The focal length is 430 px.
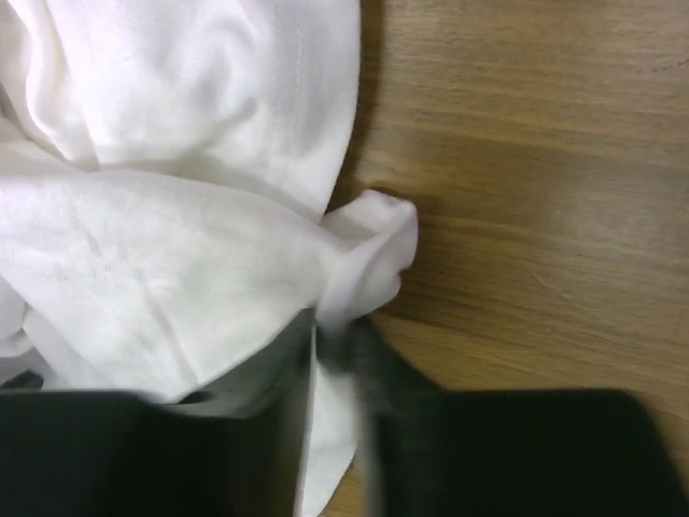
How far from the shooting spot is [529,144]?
0.360 ft

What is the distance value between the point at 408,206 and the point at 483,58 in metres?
0.043

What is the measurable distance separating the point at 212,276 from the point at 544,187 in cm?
10.1

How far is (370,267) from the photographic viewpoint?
0.406 feet

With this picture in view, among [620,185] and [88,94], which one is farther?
[88,94]

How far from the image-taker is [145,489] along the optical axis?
0.033 meters

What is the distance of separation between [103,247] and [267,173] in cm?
5.7

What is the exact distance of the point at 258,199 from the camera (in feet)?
0.429

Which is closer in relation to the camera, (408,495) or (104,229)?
(408,495)

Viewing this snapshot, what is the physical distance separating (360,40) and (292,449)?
3.87 inches

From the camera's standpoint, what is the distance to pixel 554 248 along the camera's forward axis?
121 millimetres

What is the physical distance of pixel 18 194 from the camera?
128mm

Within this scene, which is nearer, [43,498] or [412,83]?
[43,498]

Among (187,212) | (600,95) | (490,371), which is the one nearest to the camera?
(600,95)

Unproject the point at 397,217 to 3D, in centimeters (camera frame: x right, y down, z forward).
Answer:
(1.5, -1.3, 12.7)

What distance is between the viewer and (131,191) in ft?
0.403

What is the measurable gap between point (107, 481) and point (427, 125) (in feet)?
0.356

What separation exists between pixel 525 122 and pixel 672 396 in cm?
9.9

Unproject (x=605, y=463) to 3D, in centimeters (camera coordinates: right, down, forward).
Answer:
(1.9, 1.4, 3.0)

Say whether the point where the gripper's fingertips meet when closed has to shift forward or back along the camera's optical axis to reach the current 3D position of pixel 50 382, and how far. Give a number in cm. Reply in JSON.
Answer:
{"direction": "forward", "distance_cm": 9.4}

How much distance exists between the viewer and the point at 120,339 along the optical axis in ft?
0.536

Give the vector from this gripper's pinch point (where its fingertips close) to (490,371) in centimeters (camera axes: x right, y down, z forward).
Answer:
(5.7, 2.0, 0.2)

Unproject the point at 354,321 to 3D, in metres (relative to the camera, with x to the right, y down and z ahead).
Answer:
(0.002, 0.018, 0.127)

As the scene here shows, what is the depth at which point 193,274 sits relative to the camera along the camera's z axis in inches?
5.35

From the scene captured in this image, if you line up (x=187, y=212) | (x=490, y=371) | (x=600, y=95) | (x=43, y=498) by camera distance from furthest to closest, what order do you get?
(x=490, y=371) → (x=187, y=212) → (x=600, y=95) → (x=43, y=498)

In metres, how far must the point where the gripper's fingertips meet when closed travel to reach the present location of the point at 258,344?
0.032

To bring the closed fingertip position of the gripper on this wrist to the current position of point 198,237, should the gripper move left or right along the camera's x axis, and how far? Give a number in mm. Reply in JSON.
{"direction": "left", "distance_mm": 38}
